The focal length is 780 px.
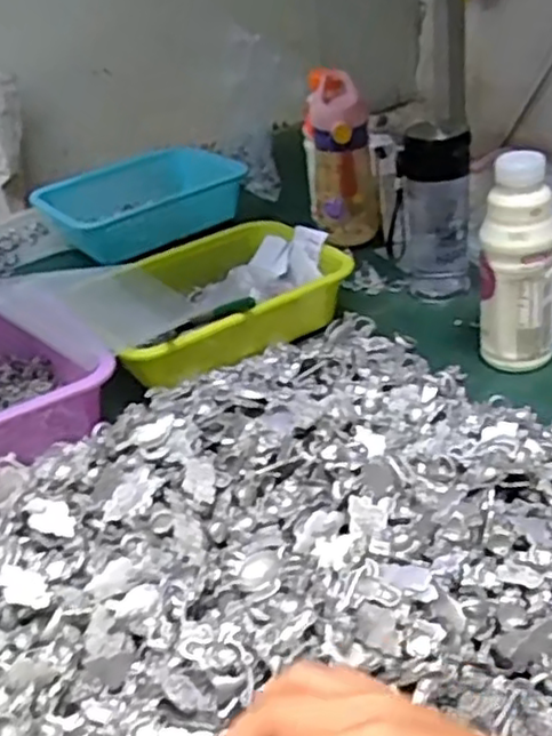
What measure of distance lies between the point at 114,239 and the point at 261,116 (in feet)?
1.262

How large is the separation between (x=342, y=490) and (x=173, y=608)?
14.1cm

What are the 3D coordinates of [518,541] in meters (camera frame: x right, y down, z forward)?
(0.149, 0.106, 0.470)

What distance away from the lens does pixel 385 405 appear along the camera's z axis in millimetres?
601

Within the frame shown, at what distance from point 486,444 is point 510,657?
0.498ft

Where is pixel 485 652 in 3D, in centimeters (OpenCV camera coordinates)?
(11.8, 16.0, 42.9)

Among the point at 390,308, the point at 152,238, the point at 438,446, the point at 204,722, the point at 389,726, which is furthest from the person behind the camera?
the point at 152,238

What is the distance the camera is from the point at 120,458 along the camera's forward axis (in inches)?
22.16

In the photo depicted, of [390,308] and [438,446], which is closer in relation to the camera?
[438,446]

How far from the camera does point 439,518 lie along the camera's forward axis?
1.560 ft

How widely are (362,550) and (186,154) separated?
87.0 centimetres

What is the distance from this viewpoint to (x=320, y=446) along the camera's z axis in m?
0.568

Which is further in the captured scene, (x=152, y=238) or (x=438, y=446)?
(x=152, y=238)

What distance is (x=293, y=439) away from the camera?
56.1cm

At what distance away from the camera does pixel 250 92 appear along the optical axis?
1235mm

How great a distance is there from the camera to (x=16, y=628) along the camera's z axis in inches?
18.96

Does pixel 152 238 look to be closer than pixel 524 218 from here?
No

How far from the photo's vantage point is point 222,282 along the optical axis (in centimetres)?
89.6

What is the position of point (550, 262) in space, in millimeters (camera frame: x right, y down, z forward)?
(241, -93, 681)

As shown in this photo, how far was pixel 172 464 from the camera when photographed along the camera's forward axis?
56.4 centimetres

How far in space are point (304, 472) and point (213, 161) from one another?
29.20 inches

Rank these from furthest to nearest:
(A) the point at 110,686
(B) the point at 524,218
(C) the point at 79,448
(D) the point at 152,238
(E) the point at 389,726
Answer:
(D) the point at 152,238 → (B) the point at 524,218 → (C) the point at 79,448 → (A) the point at 110,686 → (E) the point at 389,726

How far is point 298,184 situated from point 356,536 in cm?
87.6
